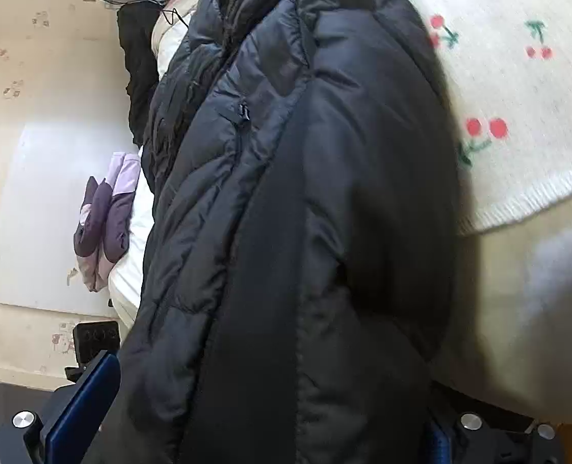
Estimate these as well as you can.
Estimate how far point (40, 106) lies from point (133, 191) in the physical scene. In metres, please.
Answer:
0.855
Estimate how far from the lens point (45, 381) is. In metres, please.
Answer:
0.859
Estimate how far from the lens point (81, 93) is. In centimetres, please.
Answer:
114.5
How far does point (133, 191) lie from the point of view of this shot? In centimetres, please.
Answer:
82.0
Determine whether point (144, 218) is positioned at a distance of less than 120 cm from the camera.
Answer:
Yes
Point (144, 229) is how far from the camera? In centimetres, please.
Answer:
72.9
